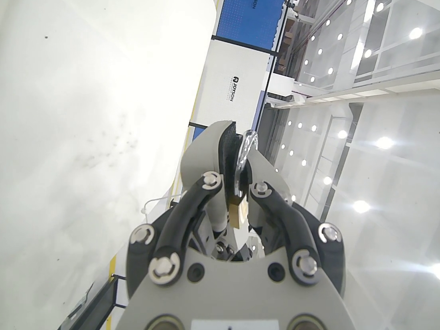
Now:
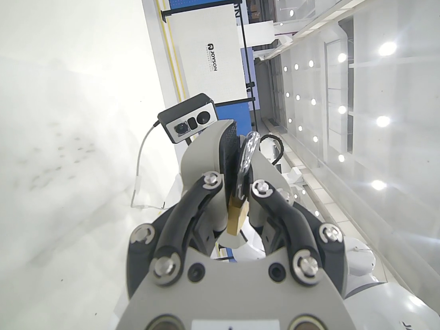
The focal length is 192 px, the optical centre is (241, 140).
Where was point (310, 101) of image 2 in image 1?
[300, 161]
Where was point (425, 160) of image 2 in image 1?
[389, 258]
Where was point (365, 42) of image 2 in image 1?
[366, 129]
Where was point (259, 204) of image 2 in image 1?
on the gripper
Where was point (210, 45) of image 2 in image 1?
[235, 78]
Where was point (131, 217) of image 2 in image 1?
[127, 217]
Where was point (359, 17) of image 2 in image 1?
[368, 107]
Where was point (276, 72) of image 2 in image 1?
[280, 122]
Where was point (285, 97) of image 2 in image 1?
[280, 148]
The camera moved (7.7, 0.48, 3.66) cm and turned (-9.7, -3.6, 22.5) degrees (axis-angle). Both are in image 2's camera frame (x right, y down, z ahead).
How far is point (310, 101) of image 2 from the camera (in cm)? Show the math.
Same point in image 1: (300, 161)
Lens distortion: small
Without the rotation = (300, 161) rotated by (9.7, 3.6, -22.5) degrees = (311, 102)
Shift in x = 311 − 310 = 1 px, too small to triangulate
Estimated depth ≈ 629.8 cm
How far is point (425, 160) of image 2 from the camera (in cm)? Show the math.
Same point in image 1: (389, 258)
Lens distortion: too large to triangulate
Estimated depth ≈ 346.3 cm
